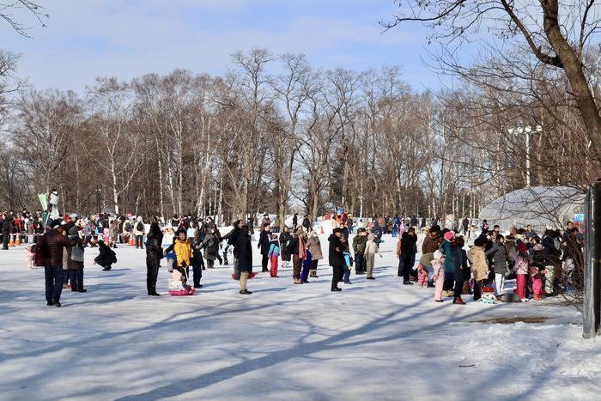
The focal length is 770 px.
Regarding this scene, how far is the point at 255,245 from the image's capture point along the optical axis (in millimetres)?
40000

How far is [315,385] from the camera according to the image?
8.57 meters

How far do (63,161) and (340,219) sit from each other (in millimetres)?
33323

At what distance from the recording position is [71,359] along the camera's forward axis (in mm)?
9812

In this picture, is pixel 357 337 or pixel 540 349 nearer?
pixel 540 349

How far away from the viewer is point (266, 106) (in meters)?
59.2

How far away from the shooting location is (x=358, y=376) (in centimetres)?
902

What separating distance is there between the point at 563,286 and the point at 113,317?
8.57 meters

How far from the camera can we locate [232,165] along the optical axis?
63.9 m

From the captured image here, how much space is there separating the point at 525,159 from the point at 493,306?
281 inches

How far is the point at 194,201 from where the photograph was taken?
68188 millimetres

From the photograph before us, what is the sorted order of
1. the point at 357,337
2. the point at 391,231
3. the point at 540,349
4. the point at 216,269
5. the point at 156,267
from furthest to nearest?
the point at 391,231, the point at 216,269, the point at 156,267, the point at 357,337, the point at 540,349

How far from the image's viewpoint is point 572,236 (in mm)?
12297

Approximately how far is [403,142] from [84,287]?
52221 mm

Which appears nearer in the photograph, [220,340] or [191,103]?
[220,340]

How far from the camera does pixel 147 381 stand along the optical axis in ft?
28.3

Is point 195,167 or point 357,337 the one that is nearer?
point 357,337

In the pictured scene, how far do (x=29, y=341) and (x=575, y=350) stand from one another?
7.47 metres

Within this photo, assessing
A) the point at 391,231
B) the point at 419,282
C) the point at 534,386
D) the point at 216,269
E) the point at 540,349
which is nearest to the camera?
the point at 534,386

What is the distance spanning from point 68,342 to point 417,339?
17.3 feet

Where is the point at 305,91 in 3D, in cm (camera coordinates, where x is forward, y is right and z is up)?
(5966, 37, 848)

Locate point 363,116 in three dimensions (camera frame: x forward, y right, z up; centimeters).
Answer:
(7006, 576, 768)

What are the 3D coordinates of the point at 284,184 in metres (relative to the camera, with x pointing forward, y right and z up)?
(62.91, -1.30, 1.34)
